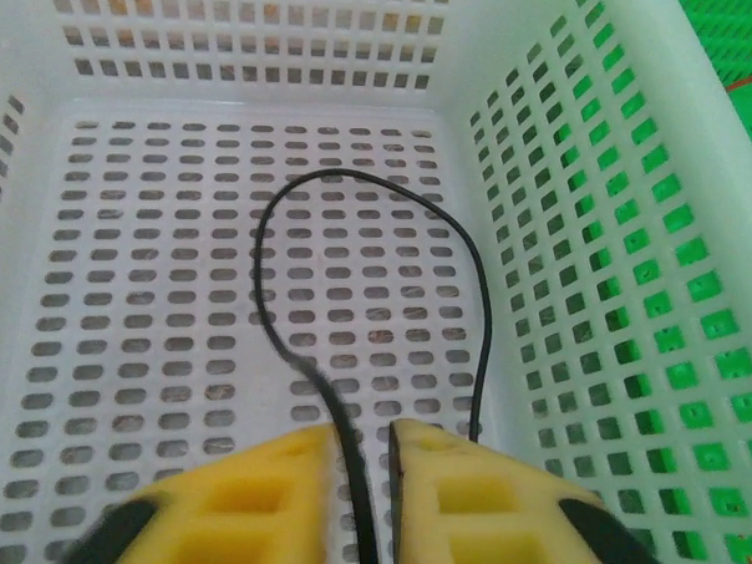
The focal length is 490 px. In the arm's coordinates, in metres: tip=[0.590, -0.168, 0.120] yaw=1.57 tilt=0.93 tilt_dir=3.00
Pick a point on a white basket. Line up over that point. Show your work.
White basket: pixel (560, 216)
Going straight down, the gripper lands at: (351, 454)
Gap right in the picture ≈ 0.081 m
Gap up in the picture ≈ 0.086 m
Picture right, in the arm's axes = (cos(yaw), sin(yaw)) = (cos(1.57), sin(1.57)) = (0.001, 1.000)
Picture up, in the arm's axes = (-sin(yaw), cos(yaw)) = (-1.000, 0.001)
Move = gap right × picture right + gap up × picture up = 0.081 × (0.001, 1.000) + 0.086 × (-1.000, 0.001) = (-0.086, 0.081) m
Goal = tip + move = (0.590, -0.168) + (-0.086, 0.081) = (0.504, -0.087) m
Distance to move = √((-0.086)² + 0.081²) = 0.118 m
Lined up before the move (within 0.02 m)? 0.118 ≥ 0.02, so no
